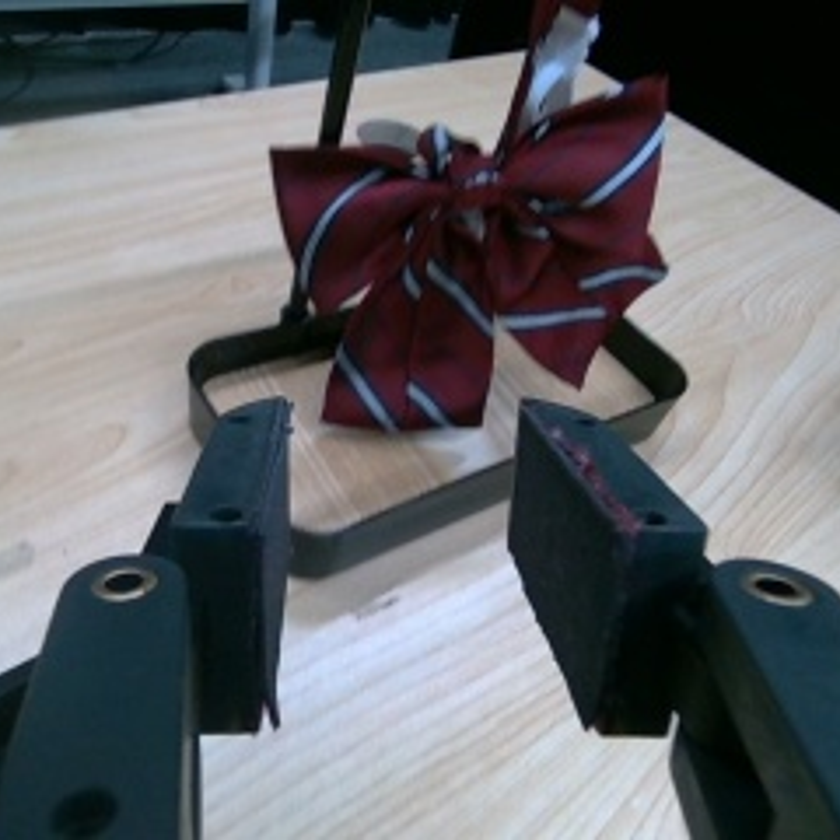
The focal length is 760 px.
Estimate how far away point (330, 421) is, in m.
0.296
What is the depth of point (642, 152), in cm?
24.4
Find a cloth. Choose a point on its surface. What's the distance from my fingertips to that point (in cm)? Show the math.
Where the fingertips would meet: at (394, 471), depth ≈ 11.4 cm
Cloth: at (470, 243), depth ≈ 25.9 cm
Ahead = object depth − fingertip depth = 25.9 − 11.4 = 14.5 cm
Right of the fingertips ≈ 3.8 cm
Down from the fingertips ≈ -6.8 cm
Distance = √(ahead² + right² + down²) = √(14.5² + 3.8² + (-6.8)²) = 16.5 cm
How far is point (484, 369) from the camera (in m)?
0.289
